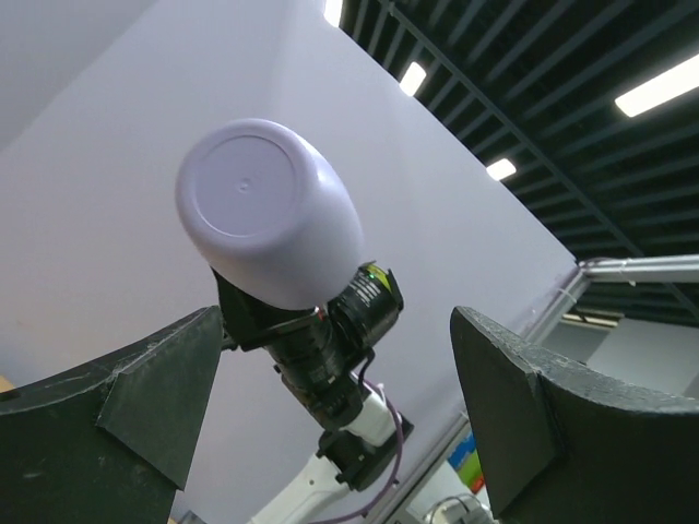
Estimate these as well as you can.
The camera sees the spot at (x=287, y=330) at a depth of 278 millimeters.
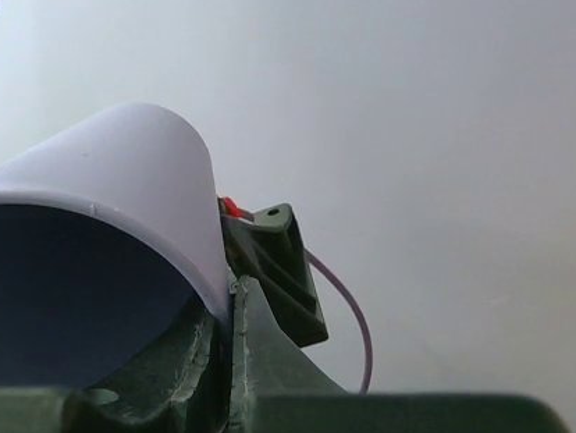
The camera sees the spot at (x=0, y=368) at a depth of 146 millimeters.
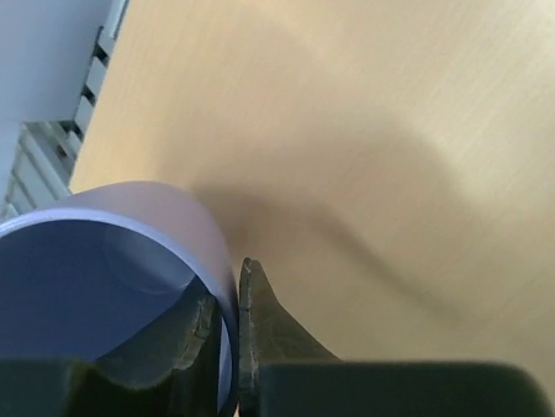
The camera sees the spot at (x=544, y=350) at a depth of 147 millimeters.
